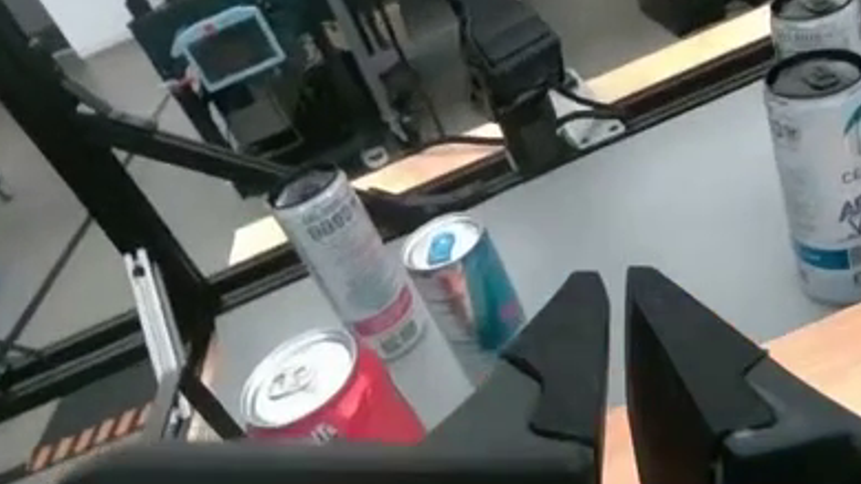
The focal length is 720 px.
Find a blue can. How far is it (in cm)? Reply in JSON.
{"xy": [462, 281], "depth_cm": 41.0}
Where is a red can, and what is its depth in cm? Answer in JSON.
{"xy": [325, 396], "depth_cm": 29.2}
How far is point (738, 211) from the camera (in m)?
0.557
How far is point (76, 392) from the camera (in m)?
0.682
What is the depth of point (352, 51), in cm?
285.8
